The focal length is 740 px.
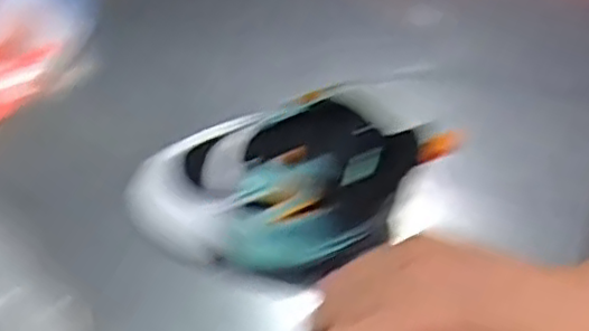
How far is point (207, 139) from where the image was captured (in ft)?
1.677

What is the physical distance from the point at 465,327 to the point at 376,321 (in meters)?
0.032

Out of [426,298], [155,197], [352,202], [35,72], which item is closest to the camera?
[426,298]

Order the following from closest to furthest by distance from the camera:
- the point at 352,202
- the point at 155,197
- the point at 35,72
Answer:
1. the point at 352,202
2. the point at 155,197
3. the point at 35,72

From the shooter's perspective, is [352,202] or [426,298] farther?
[352,202]

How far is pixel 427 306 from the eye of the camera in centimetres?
27.0

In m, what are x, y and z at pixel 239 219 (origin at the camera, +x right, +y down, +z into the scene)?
(-0.033, 0.033, 0.449)

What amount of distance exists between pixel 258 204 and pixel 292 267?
4.3 centimetres

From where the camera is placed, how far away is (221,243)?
0.455 m

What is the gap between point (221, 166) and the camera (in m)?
0.474

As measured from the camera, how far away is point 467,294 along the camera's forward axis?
0.276 meters

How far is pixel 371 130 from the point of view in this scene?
444 millimetres

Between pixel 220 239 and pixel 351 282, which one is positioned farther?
pixel 220 239

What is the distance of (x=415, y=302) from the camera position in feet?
0.891

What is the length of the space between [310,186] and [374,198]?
0.121 ft

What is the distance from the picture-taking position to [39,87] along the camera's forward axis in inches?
21.87

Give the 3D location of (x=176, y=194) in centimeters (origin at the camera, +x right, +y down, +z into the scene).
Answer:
(-7.5, 1.8, 47.0)

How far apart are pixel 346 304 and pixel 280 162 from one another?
161 millimetres

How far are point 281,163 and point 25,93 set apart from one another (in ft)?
0.760

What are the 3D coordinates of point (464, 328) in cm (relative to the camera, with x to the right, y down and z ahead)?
(6.2, 5.9, 26.9)

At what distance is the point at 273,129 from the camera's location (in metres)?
0.475

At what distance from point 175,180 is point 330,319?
22.0cm
